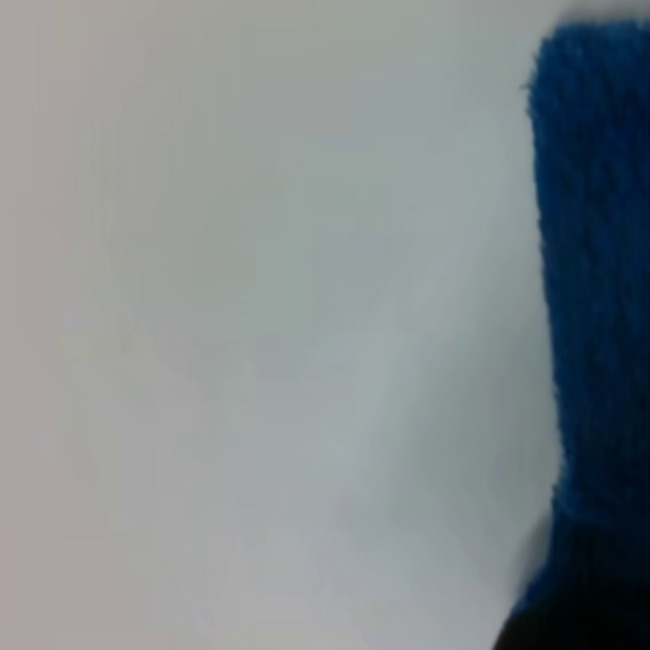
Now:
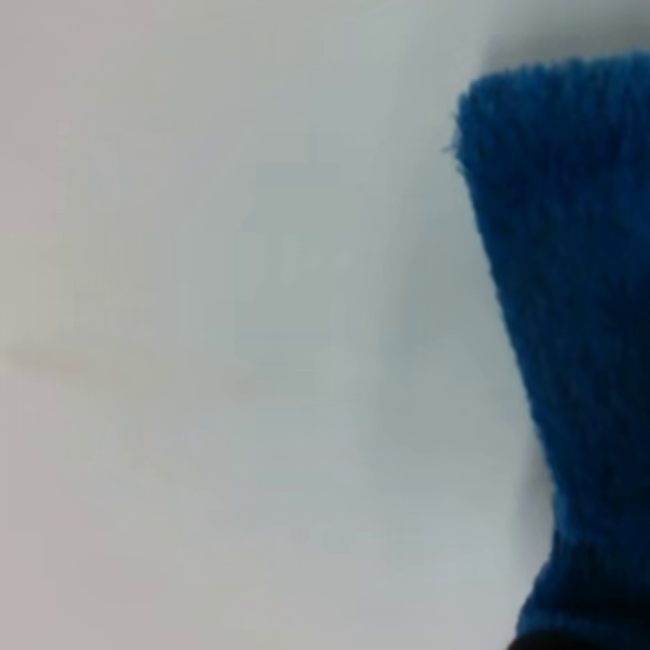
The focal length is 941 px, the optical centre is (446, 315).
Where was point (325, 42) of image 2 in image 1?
out of view
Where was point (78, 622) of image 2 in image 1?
out of view
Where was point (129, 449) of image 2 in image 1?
out of view
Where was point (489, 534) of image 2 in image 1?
out of view
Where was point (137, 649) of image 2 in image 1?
out of view
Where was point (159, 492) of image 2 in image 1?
out of view
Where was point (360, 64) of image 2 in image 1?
out of view
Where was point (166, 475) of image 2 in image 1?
out of view
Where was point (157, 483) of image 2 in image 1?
out of view
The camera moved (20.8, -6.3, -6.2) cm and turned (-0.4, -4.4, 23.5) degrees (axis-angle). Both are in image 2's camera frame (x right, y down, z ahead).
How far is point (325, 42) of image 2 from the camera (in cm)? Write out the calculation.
In image 1: out of view, so can't triangulate
Depth ≈ 13.6 cm
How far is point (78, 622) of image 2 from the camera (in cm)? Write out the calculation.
In image 1: out of view, so can't triangulate
Depth ≈ 17.5 cm
